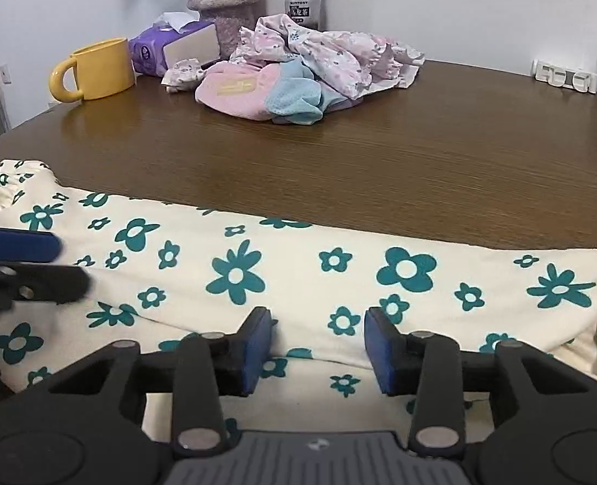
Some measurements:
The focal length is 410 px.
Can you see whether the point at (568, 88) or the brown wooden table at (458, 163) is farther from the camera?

the point at (568, 88)

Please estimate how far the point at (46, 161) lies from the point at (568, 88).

Roughly 686 millimetres in a straight line.

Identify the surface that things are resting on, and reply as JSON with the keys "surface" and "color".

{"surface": "table", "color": "dark brown"}

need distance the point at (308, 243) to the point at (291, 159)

They're about 132 millimetres apart.

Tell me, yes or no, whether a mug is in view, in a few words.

Yes, there's a mug.

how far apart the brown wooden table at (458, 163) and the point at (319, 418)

My estimate is 232 millimetres.

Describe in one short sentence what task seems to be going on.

A gripper seems to be handling or folding a piece of printed fabric.

